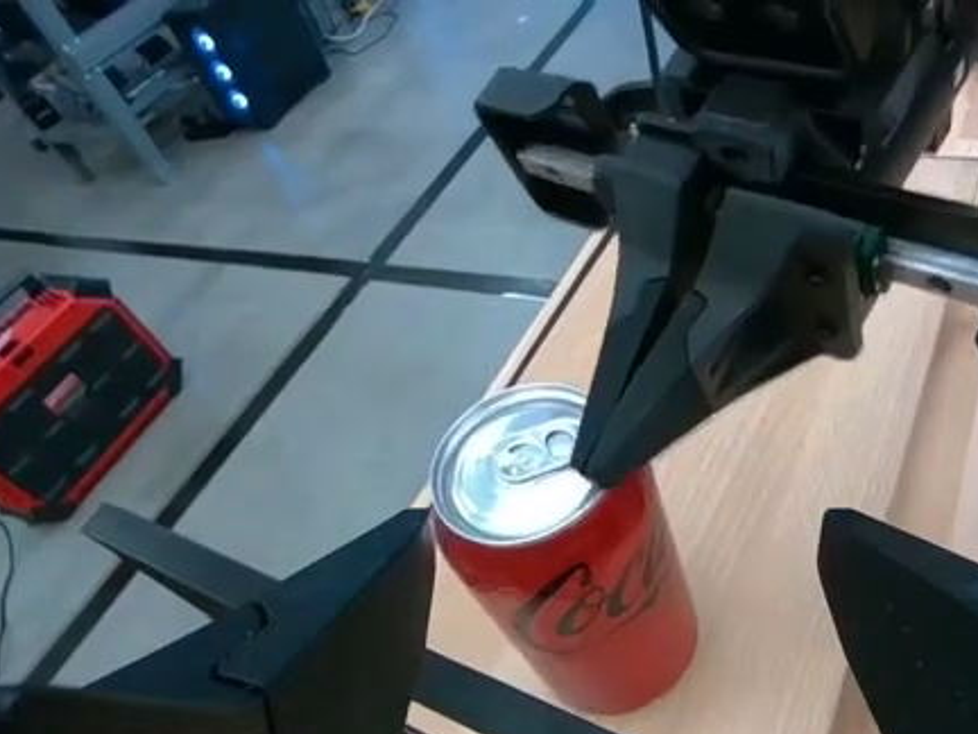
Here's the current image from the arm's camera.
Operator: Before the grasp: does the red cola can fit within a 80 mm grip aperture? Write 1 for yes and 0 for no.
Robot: 1
